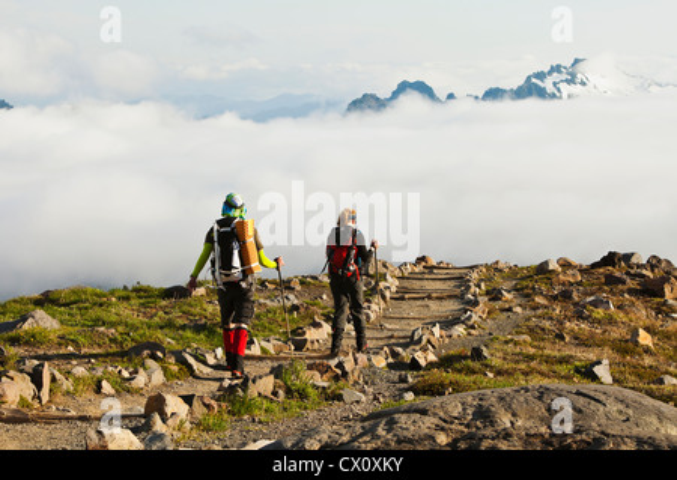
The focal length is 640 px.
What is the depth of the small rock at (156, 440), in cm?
727.3
